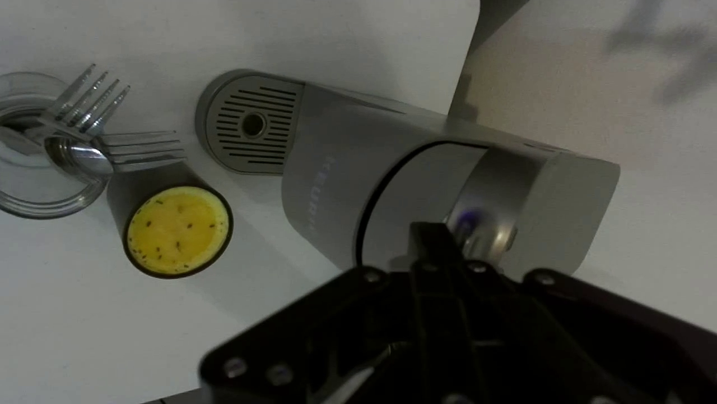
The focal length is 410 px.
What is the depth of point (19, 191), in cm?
25.2
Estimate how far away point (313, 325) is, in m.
0.098
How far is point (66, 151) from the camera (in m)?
0.254
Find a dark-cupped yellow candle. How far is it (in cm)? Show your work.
Position in the image: (180, 225)
Edges: (136, 264), (220, 199)
Span in pixels = √((220 - 136)² + (264 - 199)²) = 106 px
Physical span ≈ 8.6 cm
Depth = focal length · physical span / span in pixels = 410 · 8.6 / 106 = 33.3 cm
